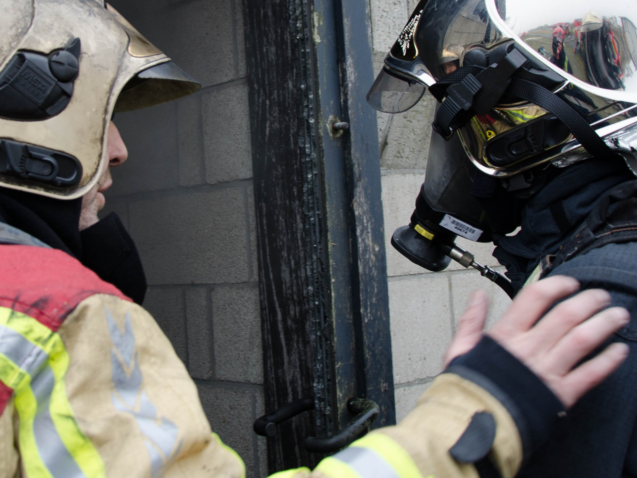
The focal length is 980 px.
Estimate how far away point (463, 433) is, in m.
0.786
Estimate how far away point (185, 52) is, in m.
1.845
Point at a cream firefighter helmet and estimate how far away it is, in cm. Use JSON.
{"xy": [10, 80], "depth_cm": 97.2}
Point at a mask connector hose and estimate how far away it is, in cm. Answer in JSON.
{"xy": [481, 270], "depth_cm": 121.4}
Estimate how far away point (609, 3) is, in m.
1.071
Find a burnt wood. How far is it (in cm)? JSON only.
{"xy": [283, 122], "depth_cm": 157.9}
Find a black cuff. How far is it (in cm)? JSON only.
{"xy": [512, 390], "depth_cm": 79.4}
